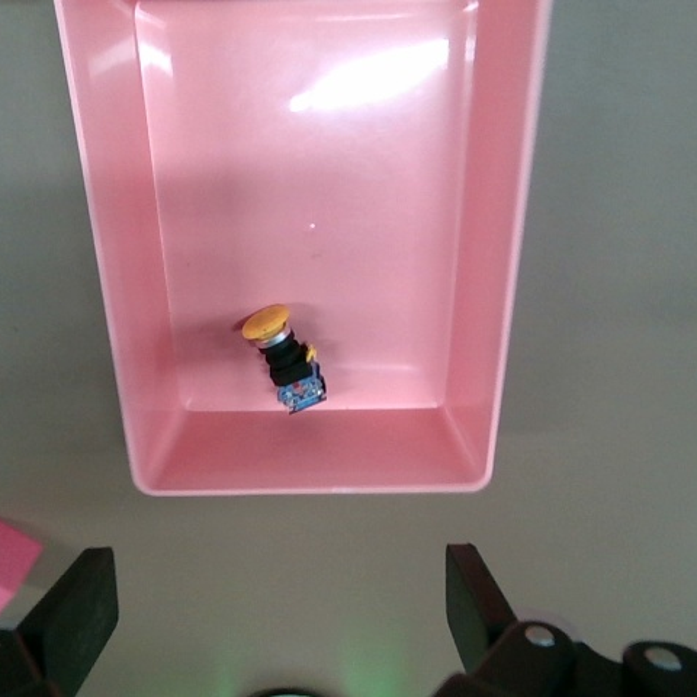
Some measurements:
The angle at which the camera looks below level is 67°.
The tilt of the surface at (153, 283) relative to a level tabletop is 85°.
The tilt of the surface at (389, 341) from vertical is 89°.
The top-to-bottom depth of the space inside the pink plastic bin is 9.6 centimetres.
